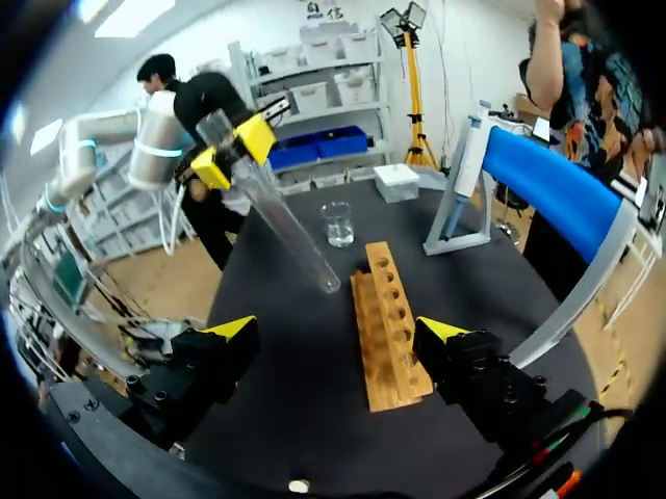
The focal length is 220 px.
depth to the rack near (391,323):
23.7 centimeters.
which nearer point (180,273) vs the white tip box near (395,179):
The white tip box near (395,179).
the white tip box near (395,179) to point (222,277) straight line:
51.8 centimeters.
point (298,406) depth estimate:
23.8 centimeters.
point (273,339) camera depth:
33.2 centimeters.
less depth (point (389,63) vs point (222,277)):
Point (222,277).
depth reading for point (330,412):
22.9 centimeters.
